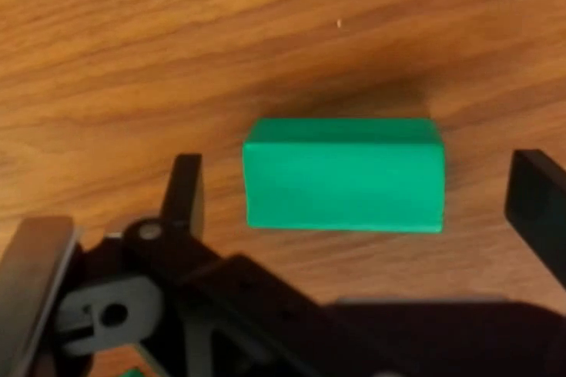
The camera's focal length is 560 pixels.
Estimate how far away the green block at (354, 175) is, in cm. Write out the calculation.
Actual size ≈ 5.9 cm
Opposite edges: (243, 175), (444, 175)
Size in pixels = 444 − 243 = 201 px
Depth = focal length × actual size / size in pixels = 560 × 5.9 / 201 = 16.4 cm
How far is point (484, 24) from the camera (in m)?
0.18
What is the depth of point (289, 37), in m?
0.19
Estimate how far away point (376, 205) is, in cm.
16.6
